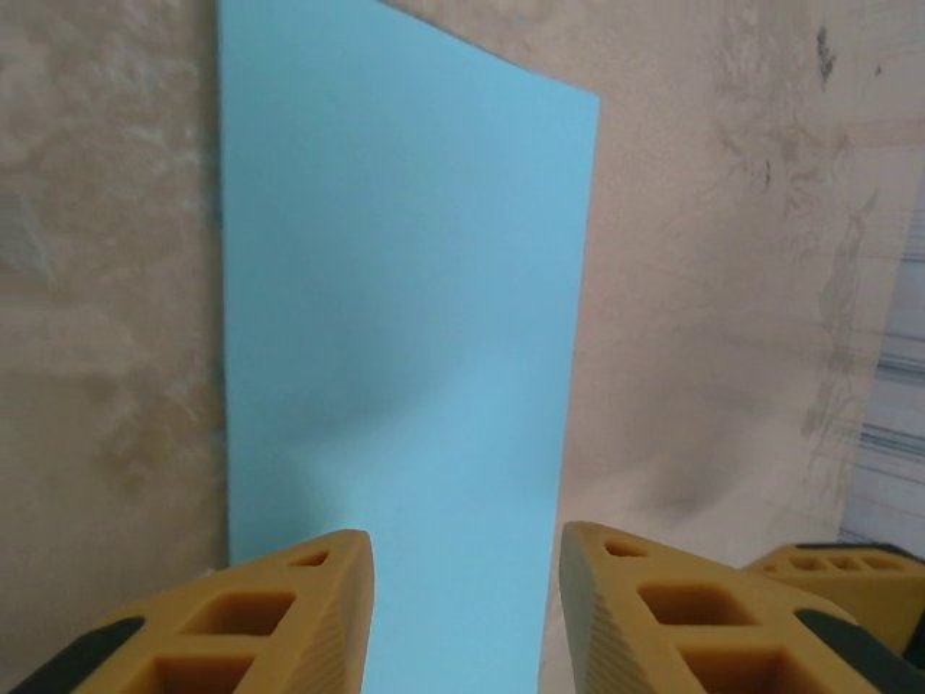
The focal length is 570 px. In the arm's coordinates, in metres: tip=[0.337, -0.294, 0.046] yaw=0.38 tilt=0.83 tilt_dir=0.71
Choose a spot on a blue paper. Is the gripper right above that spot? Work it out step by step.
Blue paper: at (406, 172)
Where the gripper would land: (360, 492)
Error right in the image ≈ 0.011 m
Error up in the image ≈ 0.061 m
Image right, in the arm's axes = (cos(yaw), sin(yaw)) = (cos(0.38), sin(0.38)) = (0.929, 0.371)
Image up, in the arm's axes = (-sin(yaw), cos(yaw)) = (-0.371, 0.929)
Move = error right × image right + error up × image up = 0.011 × (0.929, 0.371) + 0.061 × (-0.371, 0.929) = (-0.012, 0.061) m
Goal = tip + move = (0.337, -0.294) + (-0.012, 0.061) = (0.325, -0.233) m
Distance to move = √((-0.012)² + 0.061²) = 0.062 m
Lined up (within 0.02 m)? 0.062 ≥ 0.02, so no
